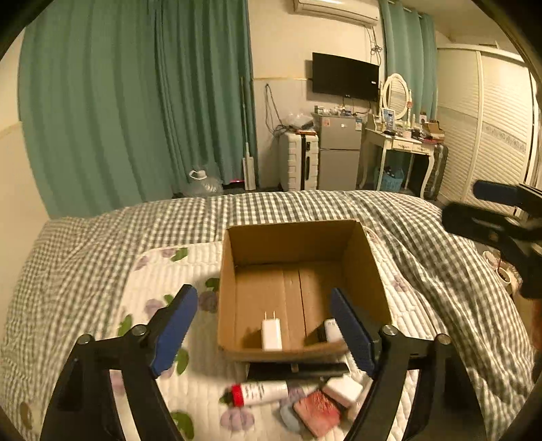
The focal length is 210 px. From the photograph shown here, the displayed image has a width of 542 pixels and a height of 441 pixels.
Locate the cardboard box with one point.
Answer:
(368, 268)

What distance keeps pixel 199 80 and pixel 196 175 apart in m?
1.027

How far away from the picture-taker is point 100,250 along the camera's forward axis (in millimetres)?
379

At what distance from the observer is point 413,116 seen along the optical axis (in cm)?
173.8

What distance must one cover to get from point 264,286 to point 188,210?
0.300m

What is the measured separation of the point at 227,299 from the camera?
273 mm

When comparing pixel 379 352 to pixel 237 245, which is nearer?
pixel 379 352

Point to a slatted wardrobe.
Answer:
(489, 128)

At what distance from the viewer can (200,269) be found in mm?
380

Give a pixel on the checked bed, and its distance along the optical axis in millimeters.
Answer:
(100, 244), 394 millimeters

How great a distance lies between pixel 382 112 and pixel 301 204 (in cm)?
188.5

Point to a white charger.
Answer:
[271,331]

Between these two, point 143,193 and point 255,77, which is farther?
point 255,77

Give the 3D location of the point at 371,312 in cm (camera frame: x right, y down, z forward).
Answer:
(14.9, 13.1, 26.1)

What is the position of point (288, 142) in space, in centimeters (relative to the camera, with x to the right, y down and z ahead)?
(14.4, -64.0, 163.7)

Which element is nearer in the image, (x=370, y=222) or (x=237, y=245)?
(x=237, y=245)

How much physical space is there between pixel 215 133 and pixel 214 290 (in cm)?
193.4

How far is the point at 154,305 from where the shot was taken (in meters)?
0.300

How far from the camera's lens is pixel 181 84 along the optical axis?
1611 mm

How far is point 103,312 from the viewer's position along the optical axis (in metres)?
0.249

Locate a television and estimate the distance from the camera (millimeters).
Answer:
(344, 78), 1610 millimeters

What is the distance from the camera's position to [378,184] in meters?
1.866
